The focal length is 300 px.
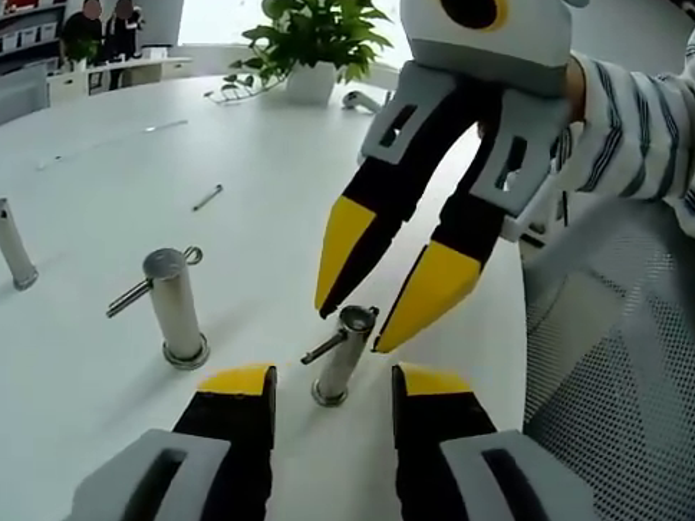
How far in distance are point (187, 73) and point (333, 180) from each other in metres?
3.20

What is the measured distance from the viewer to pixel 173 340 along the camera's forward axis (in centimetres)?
12.6

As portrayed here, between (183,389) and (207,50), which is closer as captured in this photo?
(183,389)

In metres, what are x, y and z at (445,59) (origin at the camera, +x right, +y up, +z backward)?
(0.046, 0.089, -0.109)

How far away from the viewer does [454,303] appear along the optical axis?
0.340 ft

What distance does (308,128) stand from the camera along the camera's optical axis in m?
0.54

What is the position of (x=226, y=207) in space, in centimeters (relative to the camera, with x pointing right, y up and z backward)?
(-11.2, 4.8, -26.3)

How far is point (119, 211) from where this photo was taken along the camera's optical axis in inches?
8.57

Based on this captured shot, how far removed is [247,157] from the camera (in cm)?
36.8

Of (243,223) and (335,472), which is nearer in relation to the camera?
(335,472)

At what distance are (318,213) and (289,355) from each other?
0.532ft

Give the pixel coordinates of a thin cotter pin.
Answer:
(322, 350)

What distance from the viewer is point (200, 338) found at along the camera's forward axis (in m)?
0.14

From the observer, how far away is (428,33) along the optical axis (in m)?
0.10

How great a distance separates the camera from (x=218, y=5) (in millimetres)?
2325

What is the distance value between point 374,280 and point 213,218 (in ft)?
0.48

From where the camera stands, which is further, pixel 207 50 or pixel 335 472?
pixel 207 50

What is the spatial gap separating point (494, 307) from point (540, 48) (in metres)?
0.20
